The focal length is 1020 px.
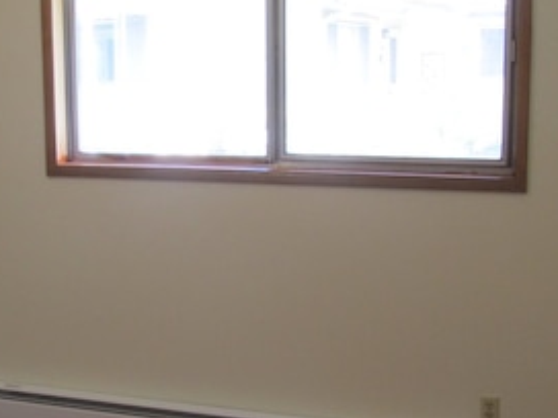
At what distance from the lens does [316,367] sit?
4.05 m

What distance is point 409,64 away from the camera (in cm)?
393

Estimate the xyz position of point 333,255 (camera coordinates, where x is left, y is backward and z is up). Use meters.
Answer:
(-0.21, -3.98, -0.18)

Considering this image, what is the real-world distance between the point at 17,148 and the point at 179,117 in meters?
0.73

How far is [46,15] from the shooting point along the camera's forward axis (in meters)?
4.28

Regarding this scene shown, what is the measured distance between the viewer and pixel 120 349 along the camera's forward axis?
433 centimetres

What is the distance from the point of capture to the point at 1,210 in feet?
14.5

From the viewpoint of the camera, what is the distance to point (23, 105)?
4.36 meters

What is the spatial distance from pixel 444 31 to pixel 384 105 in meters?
0.34

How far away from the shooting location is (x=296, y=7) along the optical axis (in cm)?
406

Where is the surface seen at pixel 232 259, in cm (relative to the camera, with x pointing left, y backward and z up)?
(19, -411, -20)

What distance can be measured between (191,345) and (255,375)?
301 millimetres

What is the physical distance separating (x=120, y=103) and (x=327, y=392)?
1487 mm

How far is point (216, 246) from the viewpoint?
413 centimetres

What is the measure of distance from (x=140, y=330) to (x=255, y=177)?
846 mm

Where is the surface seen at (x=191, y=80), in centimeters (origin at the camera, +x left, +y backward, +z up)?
(36, -422, 52)

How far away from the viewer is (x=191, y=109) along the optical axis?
4.23 meters

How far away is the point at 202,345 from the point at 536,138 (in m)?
1.54
